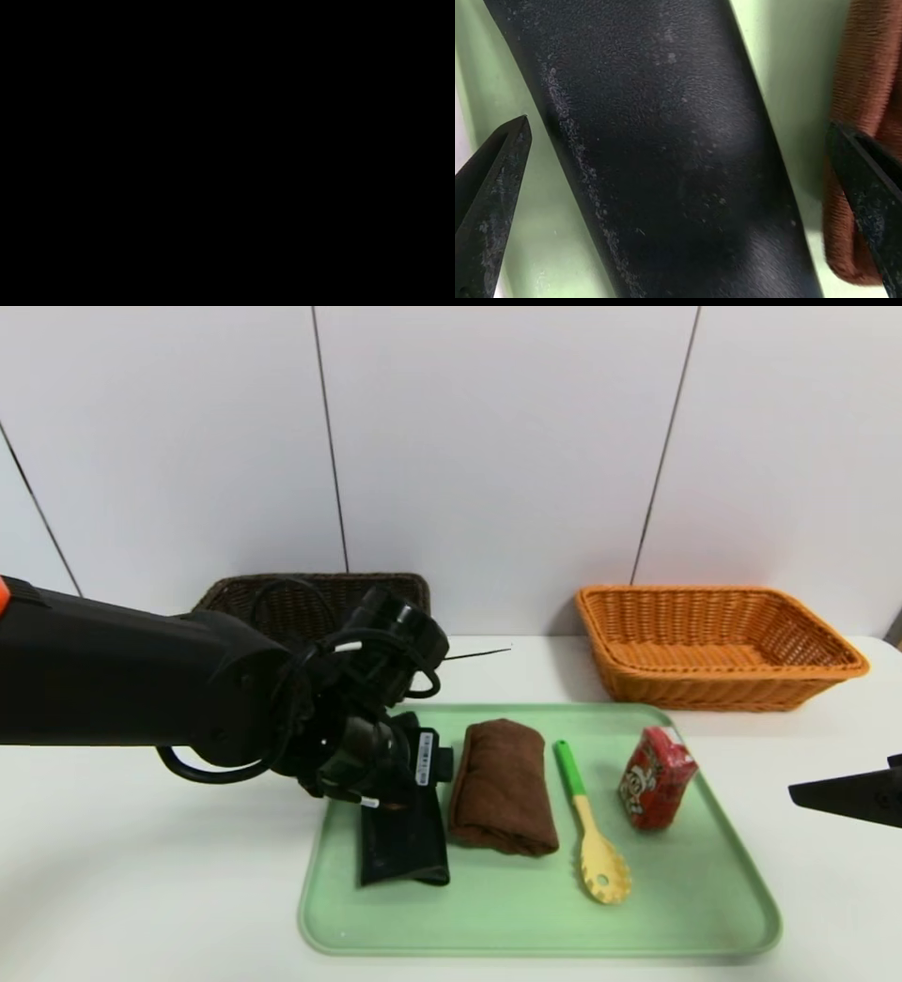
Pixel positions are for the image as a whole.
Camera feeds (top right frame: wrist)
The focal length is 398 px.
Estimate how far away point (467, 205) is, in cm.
8.6
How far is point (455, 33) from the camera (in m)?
0.148
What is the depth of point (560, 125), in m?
0.125
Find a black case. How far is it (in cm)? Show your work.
Location: (652, 135)
Opposite edges: (568, 181), (766, 111)
Size in the image = √((766 − 568)² + (181 − 111)²) = 210 px
True size ≈ 6.9 cm
Depth = focal length × true size / size in the image = 398 × 6.9 / 210 = 13.1 cm
